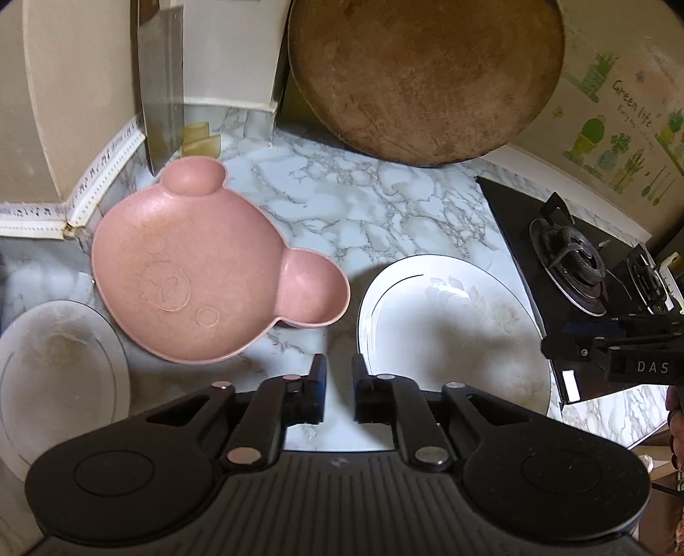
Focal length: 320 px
Which has the larger distance to the camera, the surface at (297, 346) or the surface at (267, 96)? the surface at (267, 96)
Tell me which of the marble tabletop seen at (342, 201) and the surface at (193, 340) sits nearer to the lens. the surface at (193, 340)
Does the gap between the lens and the surface at (447, 227) exceed 20 centimeters? (Y/N) Y
Depth-wise, the surface at (512, 93) or the surface at (311, 346): which comes first? the surface at (311, 346)
